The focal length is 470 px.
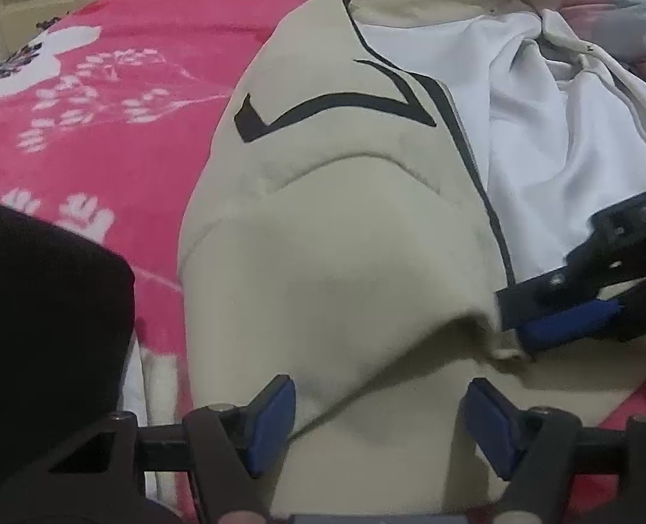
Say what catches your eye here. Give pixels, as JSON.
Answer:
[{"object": "beige jacket", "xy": [326, 238]}]

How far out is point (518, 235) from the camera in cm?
27.2

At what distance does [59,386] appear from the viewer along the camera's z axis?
0.160m

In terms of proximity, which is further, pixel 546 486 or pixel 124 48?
pixel 124 48

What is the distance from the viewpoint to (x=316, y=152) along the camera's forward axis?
0.198m

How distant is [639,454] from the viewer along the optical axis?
6.6 cm

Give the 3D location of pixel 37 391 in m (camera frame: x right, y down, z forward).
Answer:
(-0.112, 0.048, 0.150)

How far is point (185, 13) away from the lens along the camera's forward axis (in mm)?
512

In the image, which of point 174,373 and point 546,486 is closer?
point 546,486

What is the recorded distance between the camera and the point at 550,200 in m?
0.294

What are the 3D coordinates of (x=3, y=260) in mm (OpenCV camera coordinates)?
(-131, -2, 157)

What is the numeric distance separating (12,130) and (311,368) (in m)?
0.338

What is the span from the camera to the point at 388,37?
479 mm

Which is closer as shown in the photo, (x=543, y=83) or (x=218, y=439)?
(x=218, y=439)

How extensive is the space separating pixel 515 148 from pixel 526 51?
18.1cm

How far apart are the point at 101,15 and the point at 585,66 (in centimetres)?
60.1

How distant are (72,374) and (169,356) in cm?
5.2

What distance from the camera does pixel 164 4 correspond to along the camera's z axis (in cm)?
54.0
